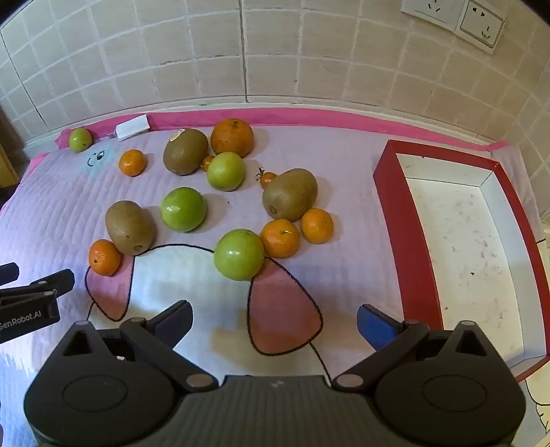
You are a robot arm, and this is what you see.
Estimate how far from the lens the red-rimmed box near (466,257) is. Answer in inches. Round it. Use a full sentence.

The estimated depth of the red-rimmed box near (466,257) from the camera is 11 in.

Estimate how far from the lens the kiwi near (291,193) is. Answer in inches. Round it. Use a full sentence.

The estimated depth of the kiwi near (291,193) from the camera is 11 in.

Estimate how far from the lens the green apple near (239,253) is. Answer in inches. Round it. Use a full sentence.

The estimated depth of the green apple near (239,253) from the camera is 10 in.

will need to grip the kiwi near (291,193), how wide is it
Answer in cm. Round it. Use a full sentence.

For the kiwi near (291,193), the width is 7 cm.

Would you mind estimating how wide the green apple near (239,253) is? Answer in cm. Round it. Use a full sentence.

From the image, the width of the green apple near (239,253) is estimated at 5 cm.

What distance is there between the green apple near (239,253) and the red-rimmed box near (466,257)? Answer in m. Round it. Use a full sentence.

Measured in 3D, the distance from the green apple near (239,253) to the red-rimmed box near (466,257) is 0.30 m.

